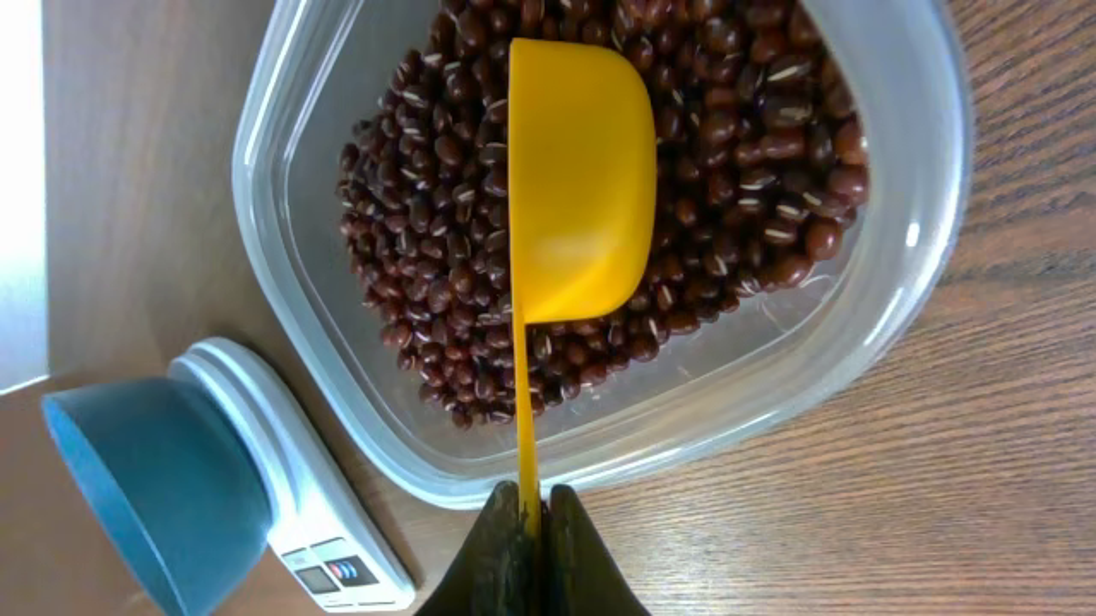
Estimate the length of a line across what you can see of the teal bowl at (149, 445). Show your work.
Physical size ≈ 14.1 cm
Edge pixels: (110, 383), (234, 586)
Size in the image = √((234 − 110)² + (586 − 383)²) = 238 px
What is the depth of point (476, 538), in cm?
7.2
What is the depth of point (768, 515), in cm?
17.7
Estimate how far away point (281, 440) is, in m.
0.34
